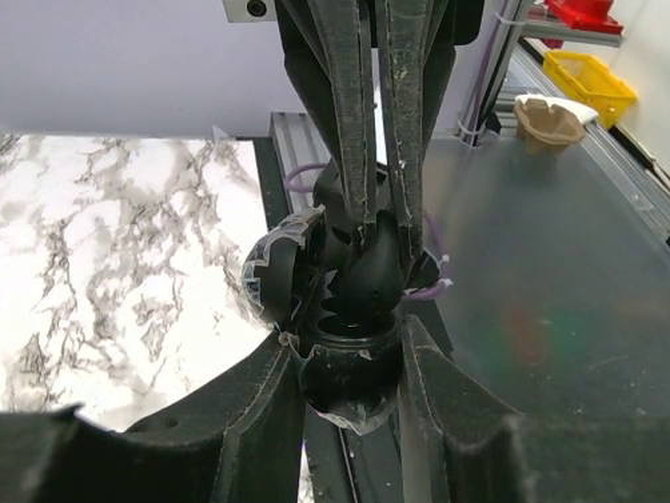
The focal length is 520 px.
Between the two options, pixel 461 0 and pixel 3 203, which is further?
pixel 3 203

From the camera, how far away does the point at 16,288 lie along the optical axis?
19.09 inches

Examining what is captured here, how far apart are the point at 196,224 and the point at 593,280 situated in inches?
18.48

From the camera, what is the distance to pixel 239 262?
1.804ft

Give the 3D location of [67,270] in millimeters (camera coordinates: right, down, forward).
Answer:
(-251, 18, 509)

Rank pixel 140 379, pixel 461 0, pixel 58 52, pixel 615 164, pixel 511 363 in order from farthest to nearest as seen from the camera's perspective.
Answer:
pixel 615 164 > pixel 58 52 > pixel 511 363 > pixel 140 379 > pixel 461 0

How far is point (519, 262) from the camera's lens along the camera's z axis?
61.5 centimetres

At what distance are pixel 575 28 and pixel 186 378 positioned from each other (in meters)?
1.21

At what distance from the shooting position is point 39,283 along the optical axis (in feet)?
1.62

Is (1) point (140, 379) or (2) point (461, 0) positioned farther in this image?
(1) point (140, 379)

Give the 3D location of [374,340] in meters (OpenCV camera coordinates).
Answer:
(0.009, 0.019, 0.111)

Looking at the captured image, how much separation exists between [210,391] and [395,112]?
65mm

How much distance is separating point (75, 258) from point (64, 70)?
264 mm

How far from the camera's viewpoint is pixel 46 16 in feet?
1.98

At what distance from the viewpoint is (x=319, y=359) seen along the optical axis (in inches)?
4.30

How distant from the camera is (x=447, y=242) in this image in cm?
62.0

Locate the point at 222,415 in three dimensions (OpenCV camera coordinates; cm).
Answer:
(-1.7, 2.5, 8.1)

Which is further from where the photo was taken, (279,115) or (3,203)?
(279,115)

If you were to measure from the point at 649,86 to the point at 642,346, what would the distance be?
237.7 centimetres

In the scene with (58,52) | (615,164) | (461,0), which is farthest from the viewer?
(615,164)

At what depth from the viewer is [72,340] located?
0.46 meters

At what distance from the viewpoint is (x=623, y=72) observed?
2.57 metres

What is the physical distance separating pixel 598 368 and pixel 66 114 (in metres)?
0.70
